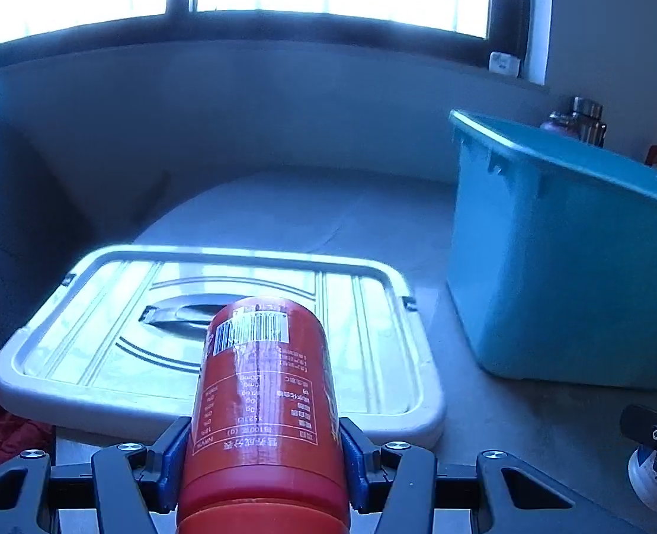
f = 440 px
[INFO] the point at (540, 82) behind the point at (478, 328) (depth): 423mm
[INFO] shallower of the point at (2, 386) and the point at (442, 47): the point at (2, 386)
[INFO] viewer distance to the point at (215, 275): 388mm
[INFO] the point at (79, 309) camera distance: 318mm
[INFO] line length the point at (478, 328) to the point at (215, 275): 230mm
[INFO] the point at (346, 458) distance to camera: 111mm
